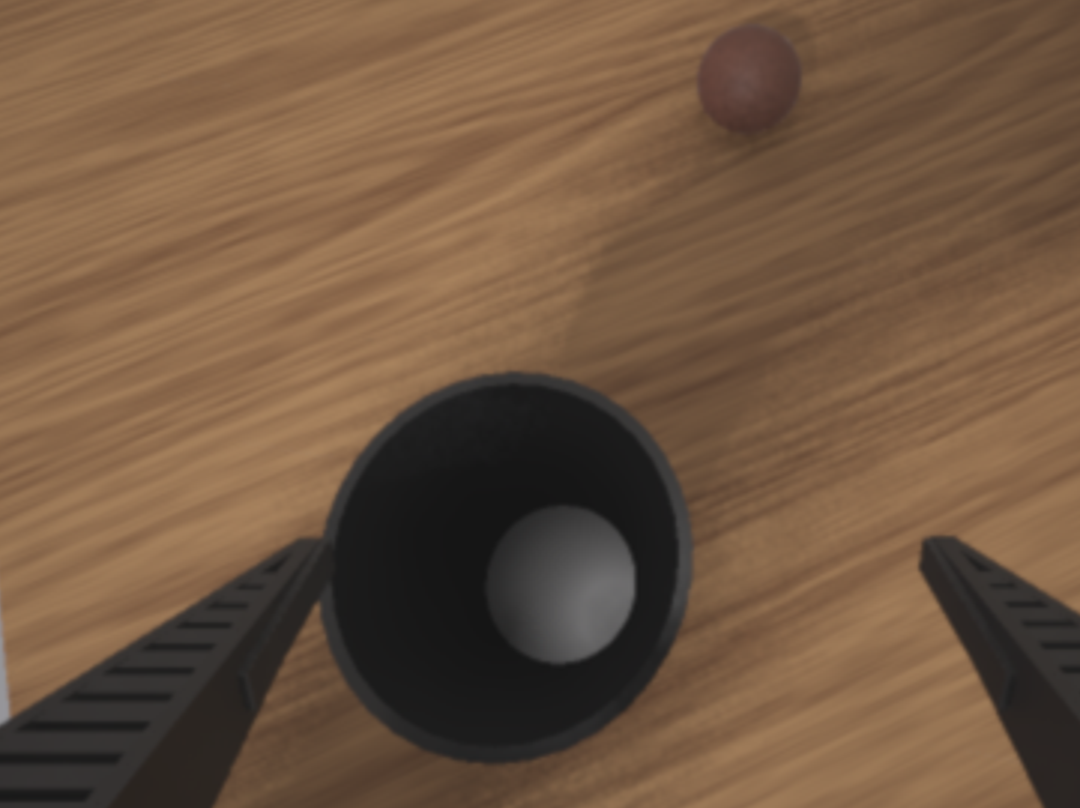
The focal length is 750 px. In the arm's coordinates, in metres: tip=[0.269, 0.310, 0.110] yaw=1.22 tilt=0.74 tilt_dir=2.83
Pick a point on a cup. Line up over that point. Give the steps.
Cup: pixel (507, 567)
Where the gripper would land if it went straight down: (640, 591)
Gap right in the picture ~ -0.047 m
Gap up in the picture ~ 0.009 m
Picture right, in the arm's axes = (cos(yaw), sin(yaw)) = (cos(1.22), sin(1.22)) = (0.344, 0.939)
Picture up, in the arm's axes = (-sin(yaw), cos(yaw)) = (-0.939, 0.344)
Move = gap right * picture right + gap up * picture up = -0.047 * (0.344, 0.939) + 0.009 * (-0.939, 0.344) = (-0.025, -0.041) m
Target = tip + move = (0.269, 0.310) + (-0.025, -0.041) = (0.244, 0.269) m
Distance to move = sqrt((-0.025)**2 + (-0.041)**2) = 0.048 m
Lined up before moving (within 0.02 m)? 0.048 >= 0.02, so no
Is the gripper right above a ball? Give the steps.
Ball: pixel (749, 79)
Where the gripper would land if it went straight down: (640, 591)
Gap right in the picture ~ 0.044 m
Gap up in the picture ~ 0.186 m
Picture right, in the arm's axes = (cos(yaw), sin(yaw)) = (cos(1.22), sin(1.22)) = (0.344, 0.939)
Picture up, in the arm's axes = (-sin(yaw), cos(yaw)) = (-0.939, 0.344)
Move = gap right * picture right + gap up * picture up = 0.044 * (0.344, 0.939) + 0.186 * (-0.939, 0.344) = (-0.160, 0.105) m
Target = tip + move = (0.269, 0.310) + (-0.160, 0.105) = (0.109, 0.415) m
Distance to move = sqrt((-0.160)**2 + 0.105**2) = 0.191 m
Lined up (within 0.02 m)? 0.191 >= 0.02, so no
